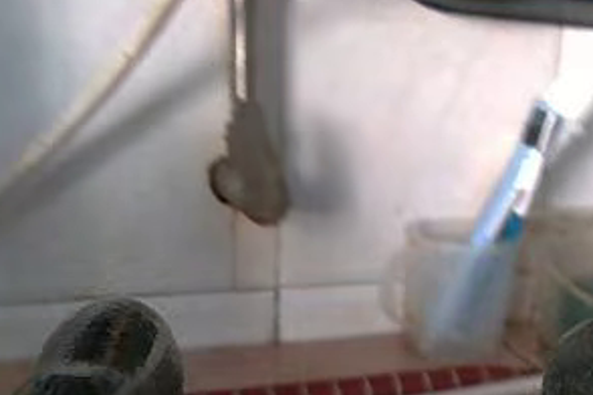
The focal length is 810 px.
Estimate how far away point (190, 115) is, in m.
0.467
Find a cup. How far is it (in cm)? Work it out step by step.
Pixel: (446, 287)
Endpoints: (436, 354), (457, 221)
Apparent span = √((457 - 436)² + (354 - 221)²) = 135 px
Actual span ≈ 8.4 cm
Depth = focal length · actual span / apparent span = 810 · 8.4 / 135 = 50.4 cm
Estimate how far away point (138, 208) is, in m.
0.475
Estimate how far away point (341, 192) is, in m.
0.511
